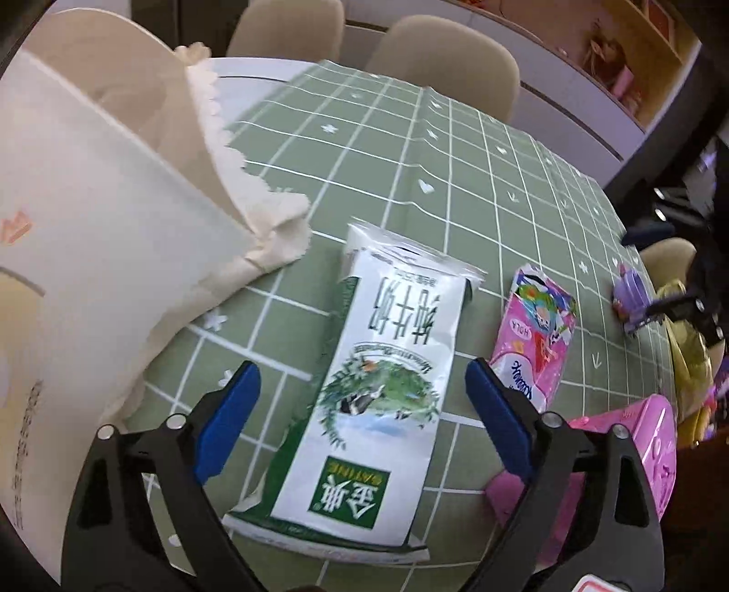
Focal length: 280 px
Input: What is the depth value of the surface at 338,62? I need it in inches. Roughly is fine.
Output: Its depth is about 25 inches.
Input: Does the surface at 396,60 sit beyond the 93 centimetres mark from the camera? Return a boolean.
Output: false
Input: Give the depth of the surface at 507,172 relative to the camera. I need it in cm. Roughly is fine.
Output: About 26 centimetres from the camera.
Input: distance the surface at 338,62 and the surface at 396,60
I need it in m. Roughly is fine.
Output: Around 0.20 metres.
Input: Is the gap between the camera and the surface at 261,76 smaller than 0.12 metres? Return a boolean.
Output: false
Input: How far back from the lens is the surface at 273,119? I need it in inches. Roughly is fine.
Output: That's 9 inches.
